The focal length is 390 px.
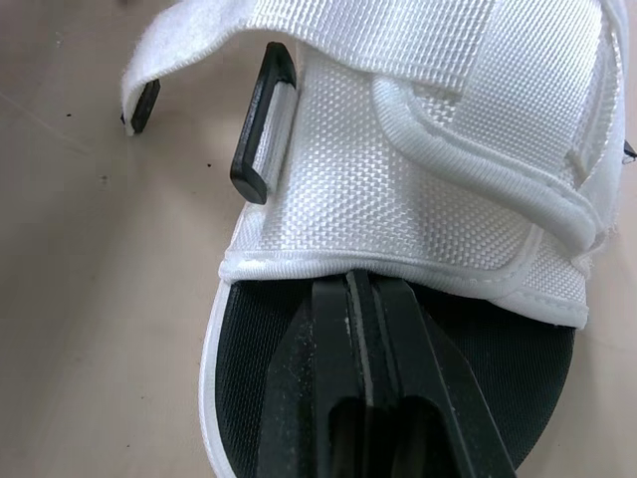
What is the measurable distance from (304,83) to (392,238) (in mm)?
38

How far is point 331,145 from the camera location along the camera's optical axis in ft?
0.275

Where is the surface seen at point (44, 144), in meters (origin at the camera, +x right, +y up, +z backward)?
(-0.089, 0.033, -0.123)

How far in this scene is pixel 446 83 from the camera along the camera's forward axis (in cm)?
7.3

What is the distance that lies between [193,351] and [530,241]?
0.091m

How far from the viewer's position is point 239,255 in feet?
0.311

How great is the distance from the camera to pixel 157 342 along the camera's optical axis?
4.11 inches

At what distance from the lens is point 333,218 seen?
0.083 metres

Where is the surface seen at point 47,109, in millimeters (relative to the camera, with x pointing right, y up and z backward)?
(-92, 47, -129)

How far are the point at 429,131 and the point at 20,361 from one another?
112 mm

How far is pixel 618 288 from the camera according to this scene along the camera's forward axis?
151 mm

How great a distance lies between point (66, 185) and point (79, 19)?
0.268 feet

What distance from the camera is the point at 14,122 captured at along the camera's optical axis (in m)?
0.124

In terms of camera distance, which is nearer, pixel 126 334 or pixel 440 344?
pixel 440 344

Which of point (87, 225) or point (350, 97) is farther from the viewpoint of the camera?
point (87, 225)

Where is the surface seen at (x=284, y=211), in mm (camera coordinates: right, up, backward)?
(-7, 7, -83)

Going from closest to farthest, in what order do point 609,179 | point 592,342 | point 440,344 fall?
1. point 440,344
2. point 609,179
3. point 592,342

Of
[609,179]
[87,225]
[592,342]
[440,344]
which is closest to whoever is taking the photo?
[440,344]

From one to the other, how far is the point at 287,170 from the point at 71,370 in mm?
75

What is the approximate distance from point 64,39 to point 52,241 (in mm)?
88

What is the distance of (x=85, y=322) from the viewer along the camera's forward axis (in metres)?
0.102

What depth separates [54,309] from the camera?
0.102m

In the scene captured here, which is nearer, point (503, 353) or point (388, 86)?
point (388, 86)
